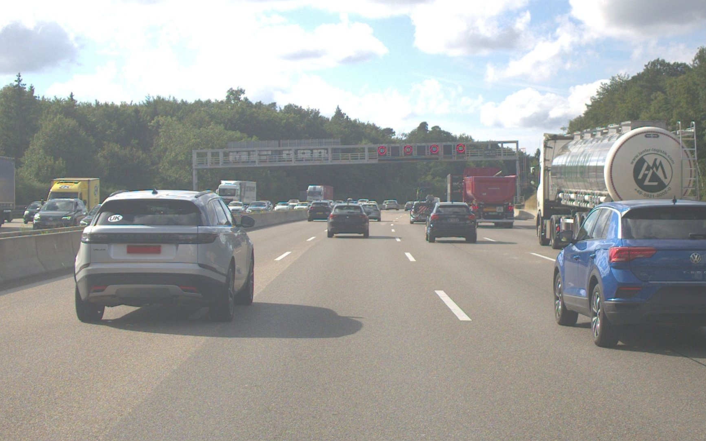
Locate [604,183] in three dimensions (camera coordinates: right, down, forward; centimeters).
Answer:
(689, -101, 3821)

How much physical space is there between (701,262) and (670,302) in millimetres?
463

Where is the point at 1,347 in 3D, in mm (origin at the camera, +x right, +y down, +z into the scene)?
(-3626, 1305, 14470)

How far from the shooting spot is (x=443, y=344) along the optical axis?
15.0 metres

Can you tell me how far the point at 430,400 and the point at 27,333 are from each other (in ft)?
22.7

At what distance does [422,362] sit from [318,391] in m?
2.36

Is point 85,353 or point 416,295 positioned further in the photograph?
point 416,295

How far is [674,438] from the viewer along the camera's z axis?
29.9 ft

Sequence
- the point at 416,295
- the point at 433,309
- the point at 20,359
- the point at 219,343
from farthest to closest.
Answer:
the point at 416,295 → the point at 433,309 → the point at 219,343 → the point at 20,359

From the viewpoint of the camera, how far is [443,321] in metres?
17.9

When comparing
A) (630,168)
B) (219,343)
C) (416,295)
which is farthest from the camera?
(630,168)

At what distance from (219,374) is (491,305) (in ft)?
29.1

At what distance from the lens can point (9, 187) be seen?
3042 inches

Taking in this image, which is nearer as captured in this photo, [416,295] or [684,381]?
[684,381]

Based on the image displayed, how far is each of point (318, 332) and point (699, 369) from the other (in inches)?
201

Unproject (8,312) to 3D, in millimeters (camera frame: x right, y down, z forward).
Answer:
(-4597, 1224, 18693)

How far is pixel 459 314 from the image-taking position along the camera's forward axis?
1892 cm

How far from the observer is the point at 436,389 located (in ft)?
37.7

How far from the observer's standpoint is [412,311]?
19.4 meters

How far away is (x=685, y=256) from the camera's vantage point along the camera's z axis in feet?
41.8

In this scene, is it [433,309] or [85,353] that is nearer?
[85,353]

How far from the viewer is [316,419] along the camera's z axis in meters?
9.83

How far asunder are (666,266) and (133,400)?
16.6 feet
